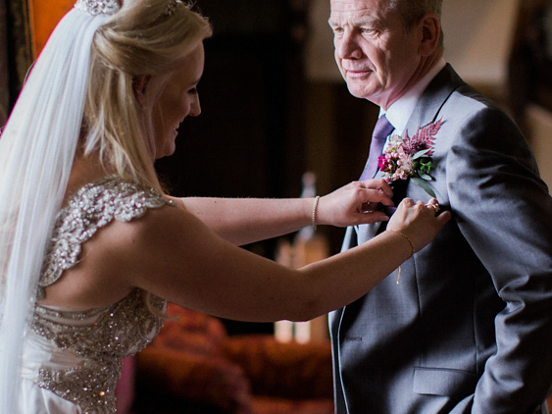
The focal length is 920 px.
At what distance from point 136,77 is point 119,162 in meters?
0.15

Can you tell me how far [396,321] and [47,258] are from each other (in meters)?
0.68

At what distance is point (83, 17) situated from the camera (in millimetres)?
1552

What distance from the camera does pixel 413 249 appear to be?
1.64 m

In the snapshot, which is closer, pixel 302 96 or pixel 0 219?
pixel 0 219

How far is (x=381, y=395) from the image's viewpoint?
1.81 metres

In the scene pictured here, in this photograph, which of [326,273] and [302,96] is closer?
[326,273]

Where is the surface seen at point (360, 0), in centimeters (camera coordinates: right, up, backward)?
(16, 40, -178)

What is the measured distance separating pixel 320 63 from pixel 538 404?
303 inches

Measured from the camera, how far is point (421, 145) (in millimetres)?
1716

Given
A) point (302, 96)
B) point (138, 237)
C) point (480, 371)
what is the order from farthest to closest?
1. point (302, 96)
2. point (480, 371)
3. point (138, 237)

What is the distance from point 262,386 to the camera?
496 centimetres

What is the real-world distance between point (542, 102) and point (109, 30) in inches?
345

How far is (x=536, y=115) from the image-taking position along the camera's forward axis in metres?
10.3

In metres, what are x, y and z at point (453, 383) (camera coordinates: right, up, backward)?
(0.33, -0.32, -1.72)

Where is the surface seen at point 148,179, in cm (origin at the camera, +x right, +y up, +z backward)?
(-21, 5, -151)

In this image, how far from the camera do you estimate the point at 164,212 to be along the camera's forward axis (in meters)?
1.42

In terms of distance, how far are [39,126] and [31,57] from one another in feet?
3.47

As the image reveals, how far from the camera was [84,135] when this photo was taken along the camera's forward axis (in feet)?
5.11

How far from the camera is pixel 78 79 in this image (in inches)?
59.8

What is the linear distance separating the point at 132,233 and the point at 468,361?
688mm

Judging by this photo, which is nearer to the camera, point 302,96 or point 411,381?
point 411,381

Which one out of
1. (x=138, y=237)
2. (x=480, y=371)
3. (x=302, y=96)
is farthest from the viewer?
(x=302, y=96)
